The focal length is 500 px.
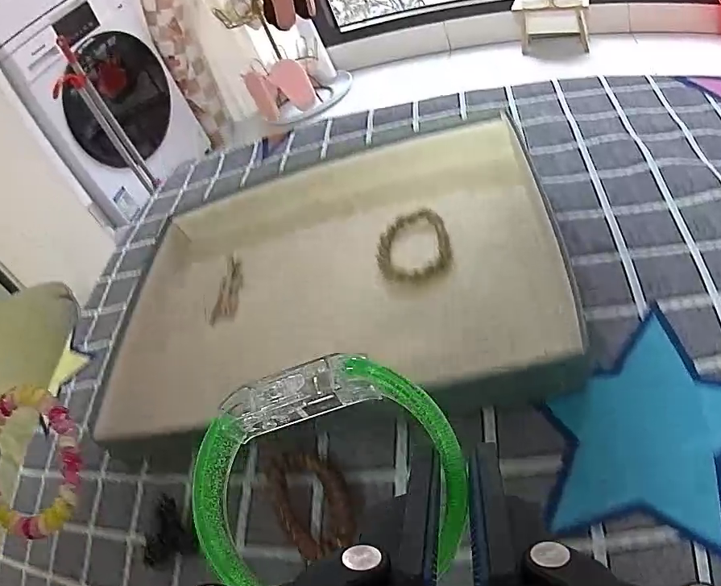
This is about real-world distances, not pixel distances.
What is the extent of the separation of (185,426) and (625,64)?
173.8 cm

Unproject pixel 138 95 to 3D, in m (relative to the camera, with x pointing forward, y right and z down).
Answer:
(1.549, -0.816, -0.705)

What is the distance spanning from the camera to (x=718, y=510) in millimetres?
150

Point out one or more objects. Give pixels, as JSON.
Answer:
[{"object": "small golden chain bracelet", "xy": [414, 247]}, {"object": "brown twisted bracelet", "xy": [305, 502]}, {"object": "green translucent bangle", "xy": [220, 478]}]

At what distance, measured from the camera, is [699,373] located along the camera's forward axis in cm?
19.2

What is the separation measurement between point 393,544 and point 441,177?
304 millimetres

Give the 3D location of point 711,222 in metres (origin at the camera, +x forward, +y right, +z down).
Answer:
(0.243, 0.209, -0.048)

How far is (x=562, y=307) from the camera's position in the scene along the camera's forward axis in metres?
0.24

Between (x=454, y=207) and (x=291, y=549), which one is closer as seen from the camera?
(x=291, y=549)

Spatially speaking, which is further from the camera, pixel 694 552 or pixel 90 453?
pixel 90 453

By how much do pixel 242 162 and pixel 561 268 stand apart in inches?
14.29

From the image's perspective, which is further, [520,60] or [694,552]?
[520,60]

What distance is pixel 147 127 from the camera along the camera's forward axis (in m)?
1.60

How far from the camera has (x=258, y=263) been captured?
36.0 cm

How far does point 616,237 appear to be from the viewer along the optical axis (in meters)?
0.26

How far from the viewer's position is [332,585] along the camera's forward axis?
0.07m

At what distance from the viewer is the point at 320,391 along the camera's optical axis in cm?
14.0

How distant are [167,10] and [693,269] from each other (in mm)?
1900
